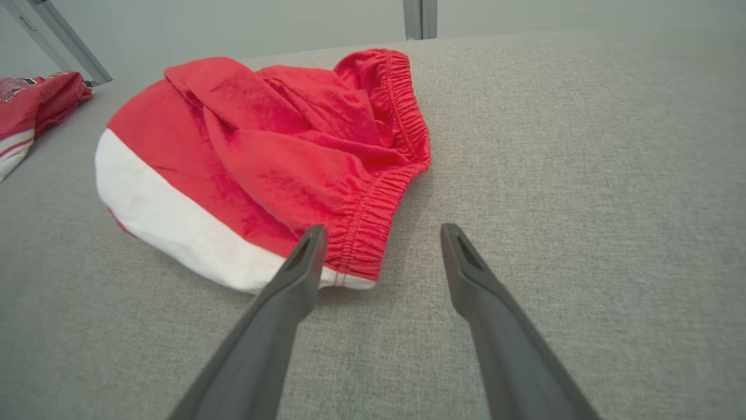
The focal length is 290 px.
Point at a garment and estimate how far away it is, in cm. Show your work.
Location: (247, 155)
Endpoints: (97, 183), (428, 166)
Size in the image = sqrt((428 - 97)^2 + (183 - 166)^2) = 331 px
Real size ≈ 19.0 cm
Distance from the camera = focal length * real size / size in the image = 290 * 19.0 / 331 = 16.6 cm
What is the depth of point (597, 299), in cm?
13.4
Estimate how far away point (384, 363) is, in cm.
13.4
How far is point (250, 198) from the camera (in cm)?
15.8
